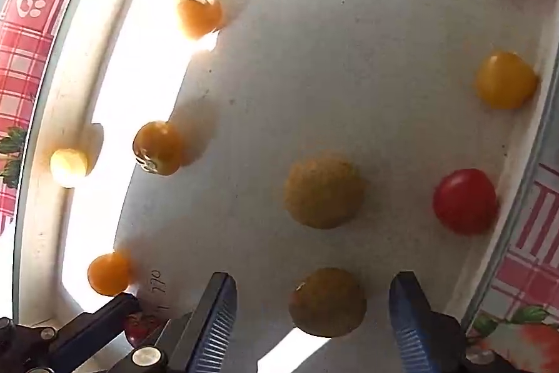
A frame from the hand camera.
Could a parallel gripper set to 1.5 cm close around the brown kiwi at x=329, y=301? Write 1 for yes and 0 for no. 0
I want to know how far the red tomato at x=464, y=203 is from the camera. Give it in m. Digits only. 0.114
